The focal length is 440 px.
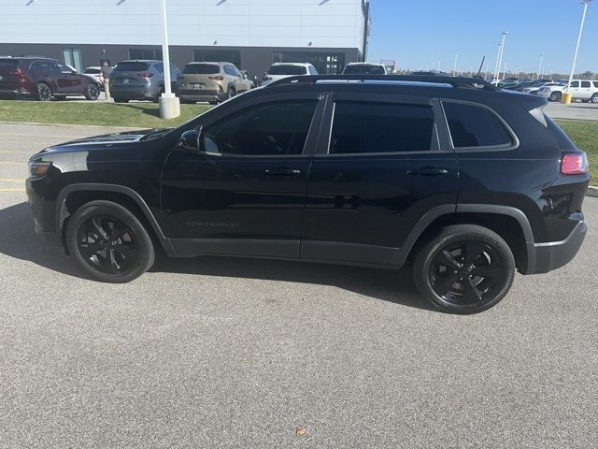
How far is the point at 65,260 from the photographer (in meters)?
4.40

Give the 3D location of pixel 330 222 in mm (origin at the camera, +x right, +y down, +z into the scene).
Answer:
(250, -19, 3547)

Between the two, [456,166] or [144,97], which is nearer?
[456,166]

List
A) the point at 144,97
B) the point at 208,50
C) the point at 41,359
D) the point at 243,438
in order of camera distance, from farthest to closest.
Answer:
the point at 208,50, the point at 144,97, the point at 41,359, the point at 243,438

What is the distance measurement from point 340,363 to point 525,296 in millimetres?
1993

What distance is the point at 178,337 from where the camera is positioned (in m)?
3.17

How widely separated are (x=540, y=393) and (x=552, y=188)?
1498 mm

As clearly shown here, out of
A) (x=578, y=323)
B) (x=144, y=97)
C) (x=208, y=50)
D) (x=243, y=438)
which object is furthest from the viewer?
(x=208, y=50)

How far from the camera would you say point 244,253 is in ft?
12.4

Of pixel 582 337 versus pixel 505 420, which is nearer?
pixel 505 420

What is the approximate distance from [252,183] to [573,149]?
2484 mm

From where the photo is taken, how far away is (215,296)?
376cm

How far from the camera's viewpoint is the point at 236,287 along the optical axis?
3.91 meters

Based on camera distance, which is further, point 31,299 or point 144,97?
point 144,97

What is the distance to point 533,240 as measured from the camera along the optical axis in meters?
3.40

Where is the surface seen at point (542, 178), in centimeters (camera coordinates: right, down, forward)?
(180, -34, 329)

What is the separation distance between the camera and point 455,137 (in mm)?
3416

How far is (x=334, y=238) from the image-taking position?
142 inches

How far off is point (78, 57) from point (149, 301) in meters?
43.4

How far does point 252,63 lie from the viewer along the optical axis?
125 feet

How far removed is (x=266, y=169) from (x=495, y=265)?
195 centimetres

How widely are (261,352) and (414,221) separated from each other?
1.52 m

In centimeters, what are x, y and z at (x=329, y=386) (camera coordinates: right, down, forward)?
(18, 99, 270)
